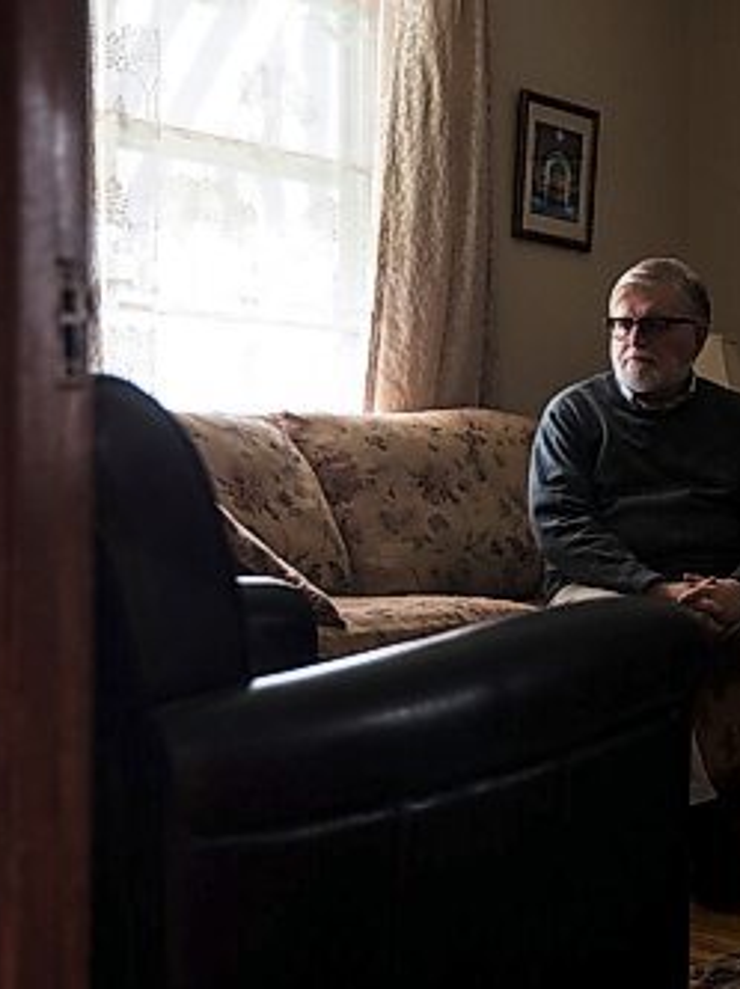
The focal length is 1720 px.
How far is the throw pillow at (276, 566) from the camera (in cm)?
247.7
